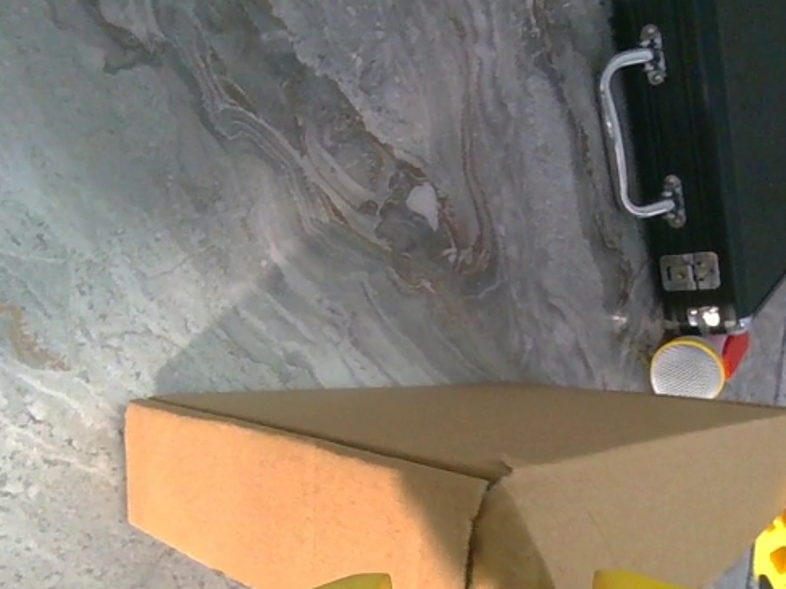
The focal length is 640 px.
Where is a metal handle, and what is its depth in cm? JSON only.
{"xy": [639, 57], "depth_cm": 39.4}
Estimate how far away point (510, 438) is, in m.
0.138
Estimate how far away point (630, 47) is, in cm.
41.2
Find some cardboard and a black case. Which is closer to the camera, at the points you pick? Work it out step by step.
Cardboard: pixel (489, 496), depth: about 10.1 cm
Black case: pixel (707, 118), depth: about 40.1 cm
Compare the depths: 10.1 < 40.1
Answer: cardboard
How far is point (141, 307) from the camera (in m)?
0.196
